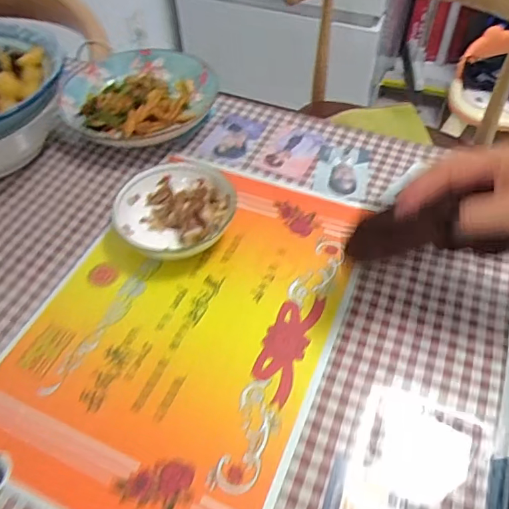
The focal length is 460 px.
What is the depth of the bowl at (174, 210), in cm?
48.0
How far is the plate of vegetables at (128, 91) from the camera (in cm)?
60.6
